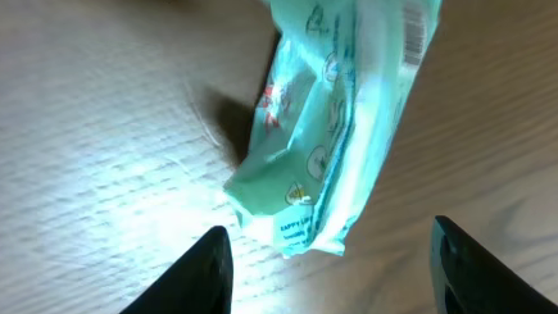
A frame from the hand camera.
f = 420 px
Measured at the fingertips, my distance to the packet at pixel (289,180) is 49 mm.
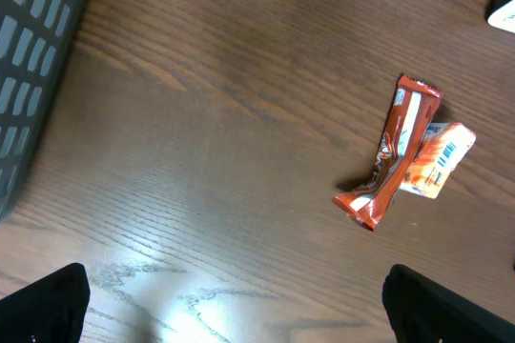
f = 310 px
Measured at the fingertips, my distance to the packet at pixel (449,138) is 296 mm.
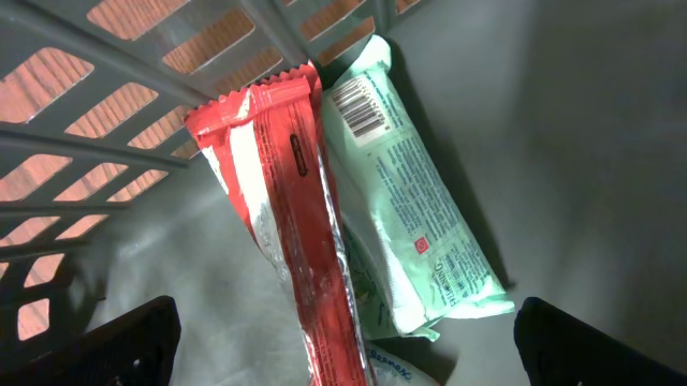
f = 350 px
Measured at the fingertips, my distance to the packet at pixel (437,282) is 54 mm.
